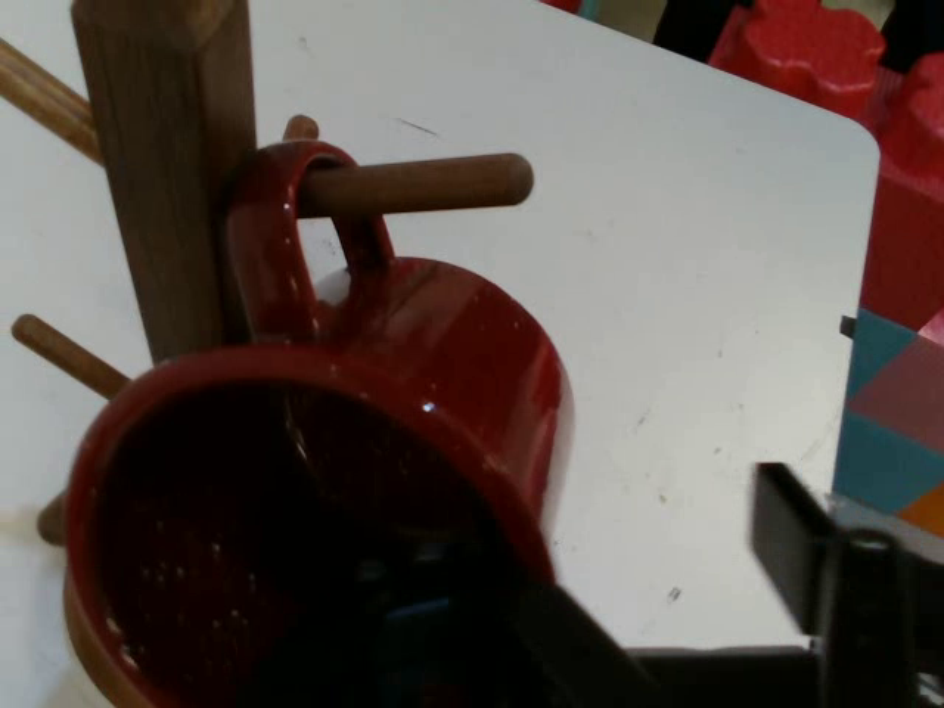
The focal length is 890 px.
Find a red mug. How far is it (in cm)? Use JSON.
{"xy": [407, 391], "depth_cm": 15.4}
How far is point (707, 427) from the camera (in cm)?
48.9
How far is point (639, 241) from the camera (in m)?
0.55
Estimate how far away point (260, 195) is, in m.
0.17
